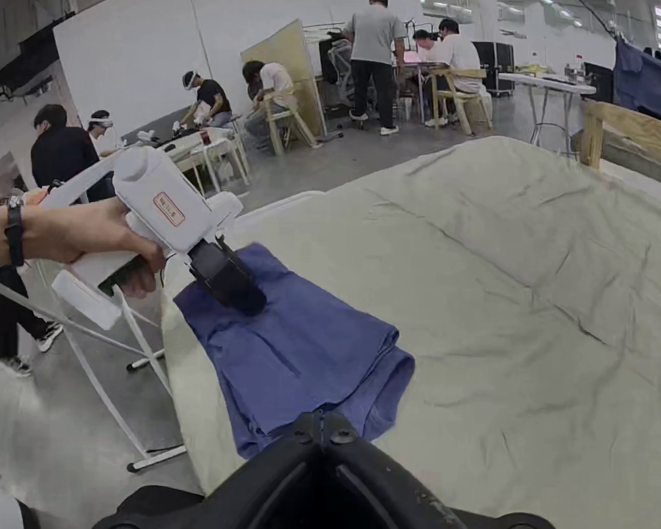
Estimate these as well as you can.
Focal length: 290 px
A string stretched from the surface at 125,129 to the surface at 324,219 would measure 4.21 m.
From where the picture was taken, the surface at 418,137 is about 2.62 m away.
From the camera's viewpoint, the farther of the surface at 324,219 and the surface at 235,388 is the surface at 324,219.
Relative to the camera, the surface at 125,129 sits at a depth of 3.09 m.
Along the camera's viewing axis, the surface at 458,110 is 2.50 m out.
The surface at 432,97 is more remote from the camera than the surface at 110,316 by 2.45 m.
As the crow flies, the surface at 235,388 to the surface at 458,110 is 3.13 m.
